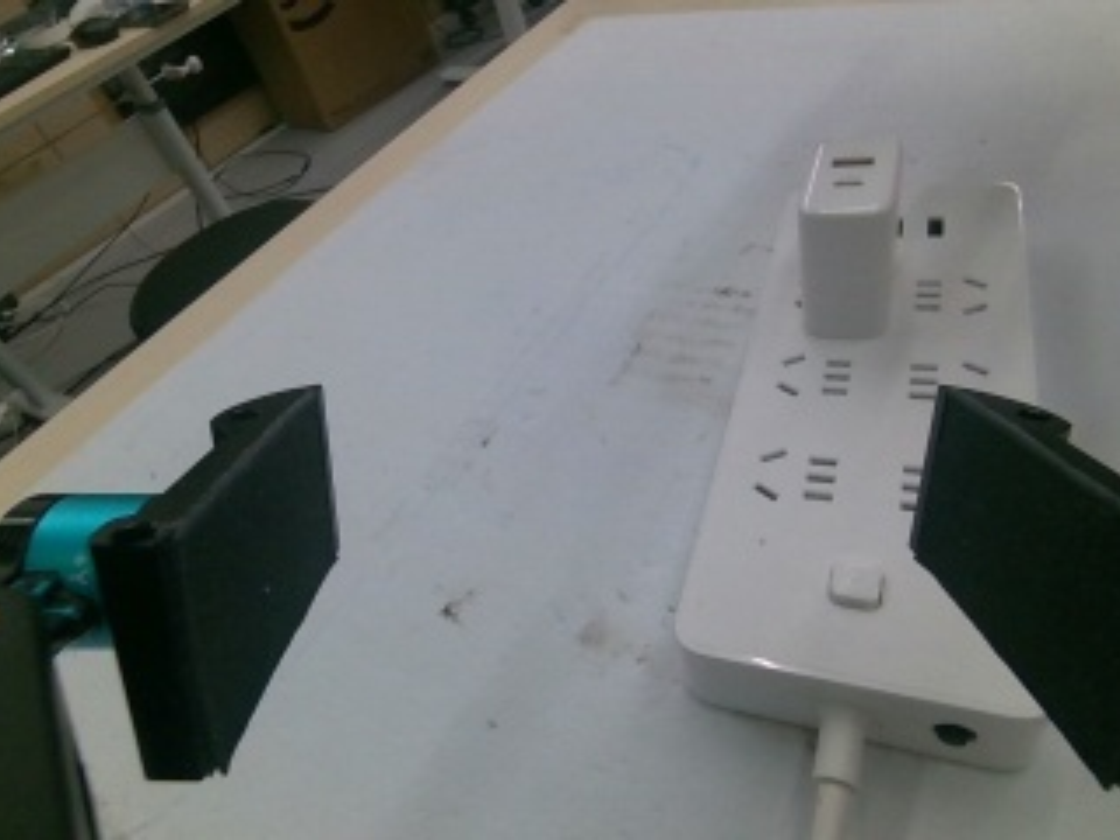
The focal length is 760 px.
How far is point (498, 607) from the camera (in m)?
0.250
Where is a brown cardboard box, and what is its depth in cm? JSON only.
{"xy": [337, 50], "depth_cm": 244.0}
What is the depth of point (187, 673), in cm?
6.7
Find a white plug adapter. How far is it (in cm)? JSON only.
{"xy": [848, 208], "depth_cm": 22.4}
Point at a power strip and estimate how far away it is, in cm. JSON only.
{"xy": [820, 628], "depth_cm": 18.7}
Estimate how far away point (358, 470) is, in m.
0.314
